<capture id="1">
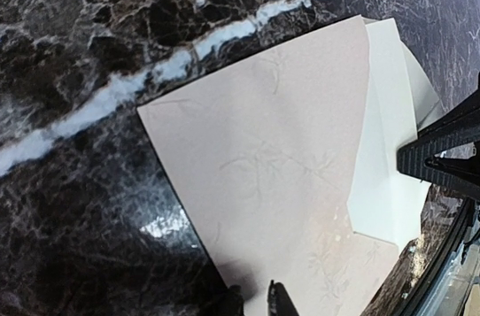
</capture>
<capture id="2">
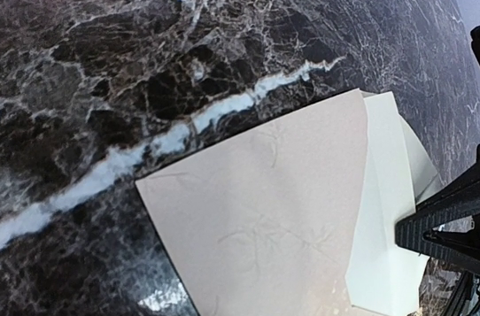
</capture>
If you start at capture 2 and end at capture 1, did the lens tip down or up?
down

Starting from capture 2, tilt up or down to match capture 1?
down

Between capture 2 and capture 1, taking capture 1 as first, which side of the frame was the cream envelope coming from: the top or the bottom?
the top

